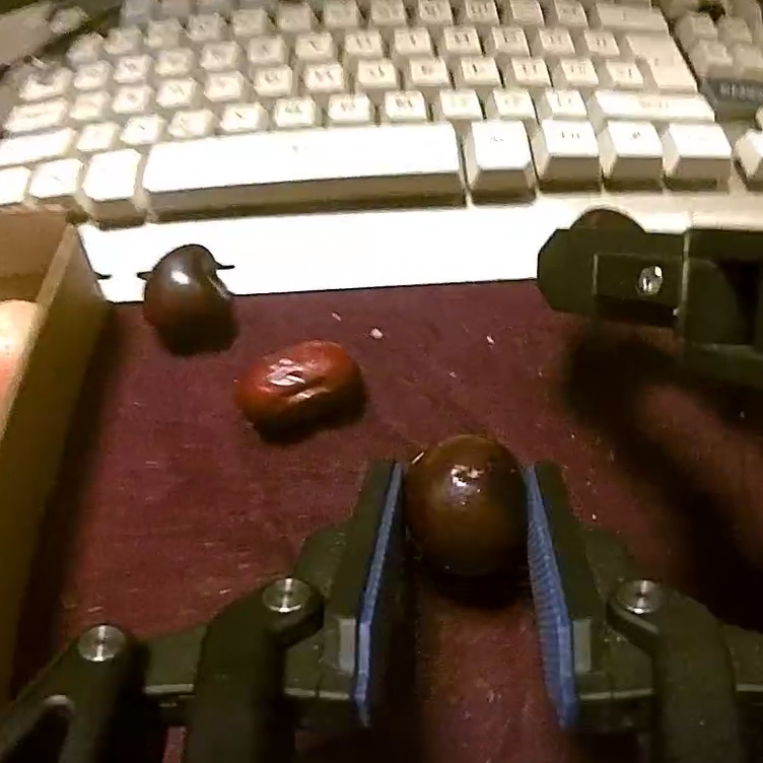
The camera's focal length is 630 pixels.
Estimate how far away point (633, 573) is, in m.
0.09
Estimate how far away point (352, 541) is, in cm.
9.0
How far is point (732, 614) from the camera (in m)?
0.12
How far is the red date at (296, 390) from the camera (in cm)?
15.6
